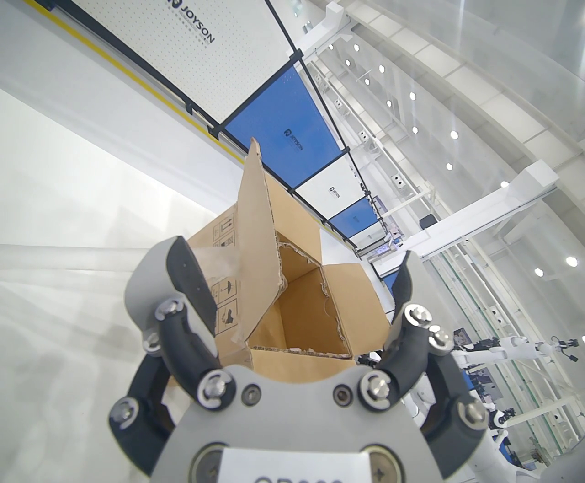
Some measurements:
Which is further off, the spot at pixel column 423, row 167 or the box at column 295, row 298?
the spot at pixel column 423, row 167
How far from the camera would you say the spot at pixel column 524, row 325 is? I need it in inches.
216.0 in
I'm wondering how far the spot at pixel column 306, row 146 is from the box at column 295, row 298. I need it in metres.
2.627 m
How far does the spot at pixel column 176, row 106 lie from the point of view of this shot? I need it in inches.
74.9 in
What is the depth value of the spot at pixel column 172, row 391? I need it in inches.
11.3 in
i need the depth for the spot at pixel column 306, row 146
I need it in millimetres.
2813 mm
